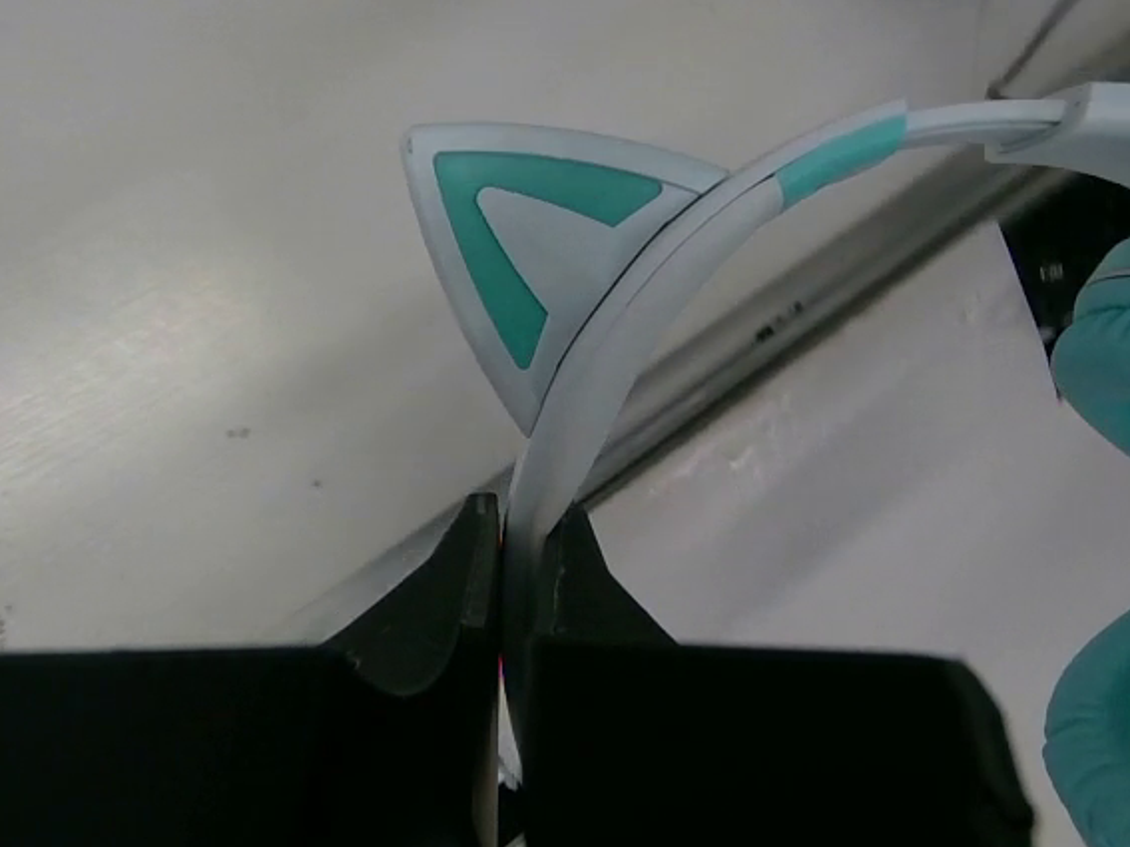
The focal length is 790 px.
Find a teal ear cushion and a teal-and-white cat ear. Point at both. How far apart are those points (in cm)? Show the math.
Teal ear cushion: pixel (1127, 357), depth ≈ 14.3 cm
Teal-and-white cat ear: pixel (537, 214), depth ≈ 12.8 cm
Gap in the image plane ≈ 11.0 cm
Depth gap = 14.3 − 12.8 = 1.5 cm
Distance = √(gap in the image plane² + depth gap²) = √(11.0² + 1.5²) = 11.1 cm
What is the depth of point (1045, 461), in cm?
49.7
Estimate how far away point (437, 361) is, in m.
0.367
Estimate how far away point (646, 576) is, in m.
0.410
